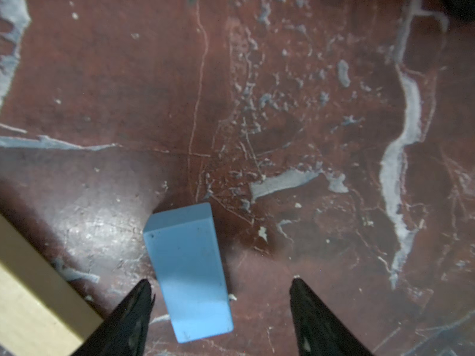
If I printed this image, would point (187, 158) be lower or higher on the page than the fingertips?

Higher.

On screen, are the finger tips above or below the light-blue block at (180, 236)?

Below.

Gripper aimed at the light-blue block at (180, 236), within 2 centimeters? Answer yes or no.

No.

